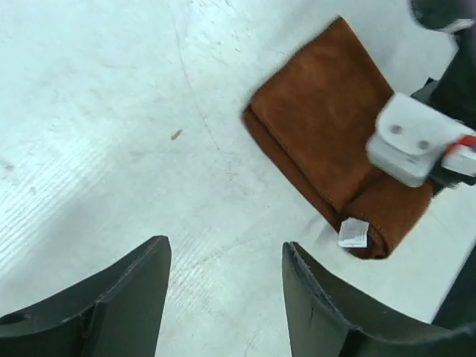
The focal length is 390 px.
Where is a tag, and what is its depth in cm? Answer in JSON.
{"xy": [353, 233], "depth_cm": 35.5}
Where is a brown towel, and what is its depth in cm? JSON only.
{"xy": [311, 118], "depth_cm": 37.0}
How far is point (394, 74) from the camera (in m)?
0.422
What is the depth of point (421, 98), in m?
0.311
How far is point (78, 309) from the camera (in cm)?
8.0
